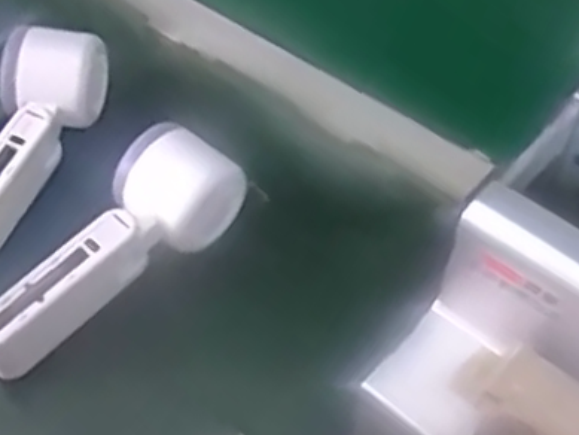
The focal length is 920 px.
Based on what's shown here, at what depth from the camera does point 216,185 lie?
500 mm

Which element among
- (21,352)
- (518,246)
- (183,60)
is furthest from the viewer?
(183,60)

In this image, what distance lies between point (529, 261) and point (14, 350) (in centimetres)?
25.4

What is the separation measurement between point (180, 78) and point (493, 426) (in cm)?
33.0

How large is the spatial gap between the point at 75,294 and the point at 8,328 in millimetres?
38

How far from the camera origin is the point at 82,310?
47.7cm

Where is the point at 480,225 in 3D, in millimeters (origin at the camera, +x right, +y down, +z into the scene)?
(73, 3, 360)

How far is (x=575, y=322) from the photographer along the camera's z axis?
0.362m

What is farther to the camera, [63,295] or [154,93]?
[154,93]

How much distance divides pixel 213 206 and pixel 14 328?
126 mm

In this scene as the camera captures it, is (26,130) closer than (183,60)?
Yes

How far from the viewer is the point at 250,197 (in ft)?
1.756

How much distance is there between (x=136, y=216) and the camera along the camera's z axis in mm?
478

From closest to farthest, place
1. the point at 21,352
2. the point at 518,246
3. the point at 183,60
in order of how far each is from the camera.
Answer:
the point at 518,246 < the point at 21,352 < the point at 183,60

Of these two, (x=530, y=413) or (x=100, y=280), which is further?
(x=100, y=280)

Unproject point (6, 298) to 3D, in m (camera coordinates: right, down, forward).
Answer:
(-0.139, 0.040, 0.447)

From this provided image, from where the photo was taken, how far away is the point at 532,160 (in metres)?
0.386

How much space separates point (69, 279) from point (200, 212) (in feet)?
0.270

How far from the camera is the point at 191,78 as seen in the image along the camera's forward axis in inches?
23.87

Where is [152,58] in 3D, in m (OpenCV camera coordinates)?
(-0.090, -0.104, 0.602)

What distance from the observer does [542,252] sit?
1.155 feet

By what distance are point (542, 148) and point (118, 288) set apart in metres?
0.229

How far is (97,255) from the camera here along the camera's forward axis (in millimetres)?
465
